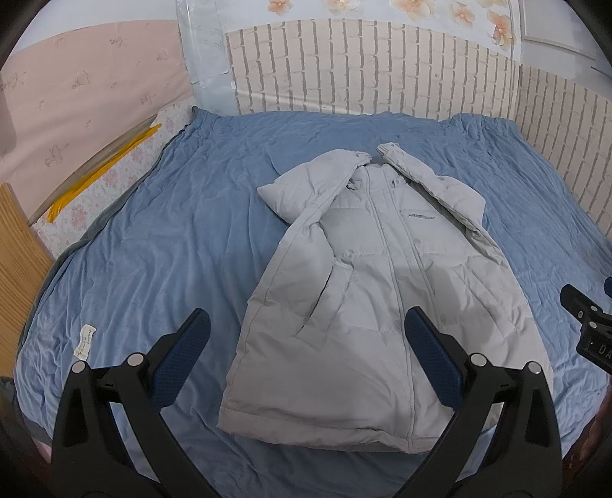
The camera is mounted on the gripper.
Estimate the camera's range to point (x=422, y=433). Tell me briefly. Around 7.5 in.
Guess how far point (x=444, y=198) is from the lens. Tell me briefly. 19.9 in from the camera.
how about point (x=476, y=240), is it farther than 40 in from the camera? no
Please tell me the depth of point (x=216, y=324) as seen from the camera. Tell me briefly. Somewhere near 14.7 in.
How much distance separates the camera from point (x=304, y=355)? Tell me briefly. Approximately 10.0 in.
